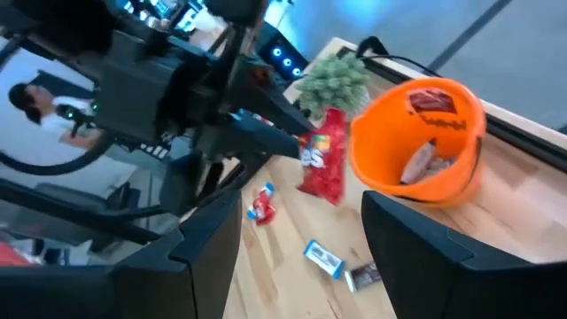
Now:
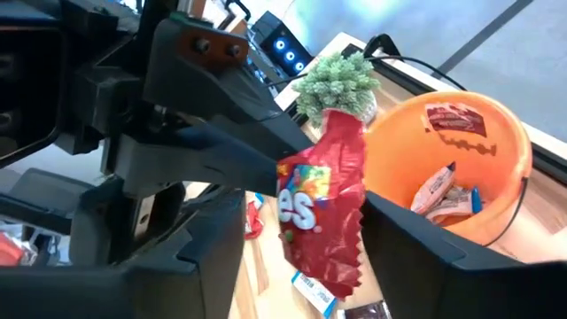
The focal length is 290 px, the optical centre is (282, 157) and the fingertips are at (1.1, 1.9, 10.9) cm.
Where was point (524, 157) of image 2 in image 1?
[480, 123]
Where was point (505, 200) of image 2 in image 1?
[466, 158]
